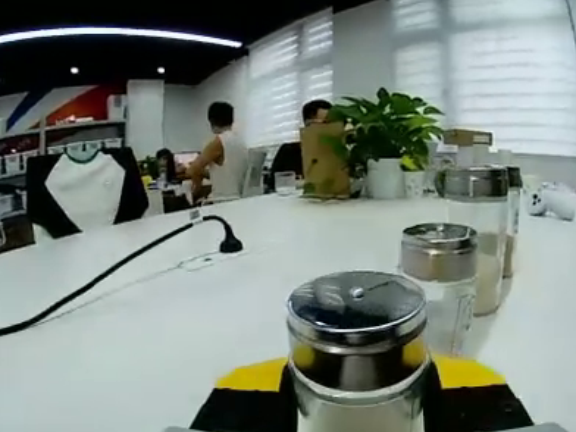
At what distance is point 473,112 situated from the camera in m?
2.016

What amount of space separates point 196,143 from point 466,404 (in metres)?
5.696

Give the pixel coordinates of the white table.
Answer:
[88,360]

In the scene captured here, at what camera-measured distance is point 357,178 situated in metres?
0.964

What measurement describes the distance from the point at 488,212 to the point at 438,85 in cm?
252.2

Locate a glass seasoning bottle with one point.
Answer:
(356,390)

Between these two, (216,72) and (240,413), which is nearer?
(240,413)

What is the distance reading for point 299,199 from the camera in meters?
1.058

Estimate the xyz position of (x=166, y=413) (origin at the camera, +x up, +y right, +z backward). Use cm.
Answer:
(-11.1, -7.9, -14.5)

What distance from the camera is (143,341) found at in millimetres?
225

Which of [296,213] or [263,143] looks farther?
[263,143]

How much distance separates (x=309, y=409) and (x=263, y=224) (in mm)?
595

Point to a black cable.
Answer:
[100, 276]

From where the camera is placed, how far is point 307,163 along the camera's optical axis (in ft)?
3.426

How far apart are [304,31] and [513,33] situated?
7.706 ft

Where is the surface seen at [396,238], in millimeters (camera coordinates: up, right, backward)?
(-37, 172, -473)

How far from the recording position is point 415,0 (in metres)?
2.153

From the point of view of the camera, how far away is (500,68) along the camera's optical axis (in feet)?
5.805

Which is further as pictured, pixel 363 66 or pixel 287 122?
pixel 287 122

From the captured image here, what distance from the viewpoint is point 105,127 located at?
4.058 m
